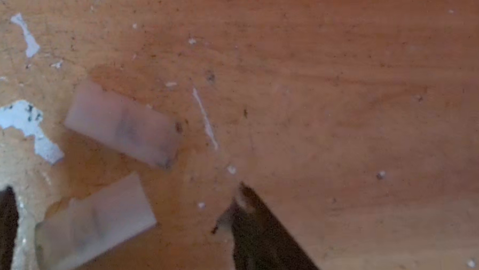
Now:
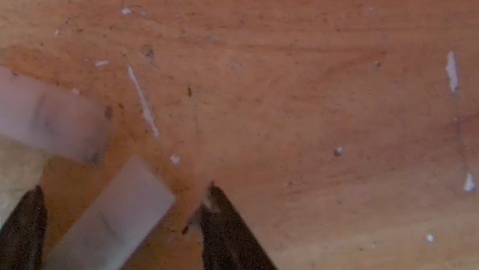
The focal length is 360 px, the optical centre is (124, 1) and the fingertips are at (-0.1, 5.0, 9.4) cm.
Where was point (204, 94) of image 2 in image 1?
[258, 115]
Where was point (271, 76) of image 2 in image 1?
[319, 103]
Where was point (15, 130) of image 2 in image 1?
[104, 136]
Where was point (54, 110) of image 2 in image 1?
[135, 122]
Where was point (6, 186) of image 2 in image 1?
[91, 181]
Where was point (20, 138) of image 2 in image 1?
[107, 143]
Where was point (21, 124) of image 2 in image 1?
[109, 131]
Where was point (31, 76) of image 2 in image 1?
[115, 92]
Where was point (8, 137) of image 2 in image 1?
[98, 141]
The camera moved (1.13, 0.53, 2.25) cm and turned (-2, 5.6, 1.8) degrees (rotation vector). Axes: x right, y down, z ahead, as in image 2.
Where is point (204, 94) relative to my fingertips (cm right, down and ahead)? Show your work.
Match in image 1: (258, 115)
Lens distortion: small
Without the rotation = (258, 115) rotated by (2, -5.6, -1.8) degrees = (221, 95)
Disparity in x = 221 - 204 = 17 px
Pixels from centre = 221 - 124 = 97 px
Depth = (focal length * move right - pixels from centre * move ahead) / disparity = (360 * 1.13 - 97 * 2.25) / 17 = (406.8 - 218.25) / 17 = 188.55 / 17 = 11.1 cm
Right of the camera: about 2.5 cm
Down from the camera: about 2.7 cm
Offset = (right, down, depth) - fingertips = (2.5, 2.7, 11.1) - (-0.1, 5.0, 9.4) = (2.6, -2.3, 1.7) cm
Between the fingers? no
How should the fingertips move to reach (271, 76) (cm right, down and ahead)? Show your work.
Match in image 1: (319, 103)
Lens distortion: small
Without the rotation = (319, 103) rotated by (2, -5.6, -1.8) degrees = (277, 80)
Disparity in x = 277 - 271 = 6 px, too small to triangulate
Depth: about 11.1 cm
Right of the camera = (x - centre x) * depth / focal length = (271 - 124) * 11.1 / 360 = 4.5 cm
Down from the camera = (y - centre y) * depth / focal length = (76 - 1) * 11.1 / 360 = 2.3 cm
Offset = (right, down, depth) - fingertips = (4.5, 2.3, 11.1) - (-0.1, 5.0, 9.4) = (4.6, -2.7, 1.7) cm
Between the fingers? no
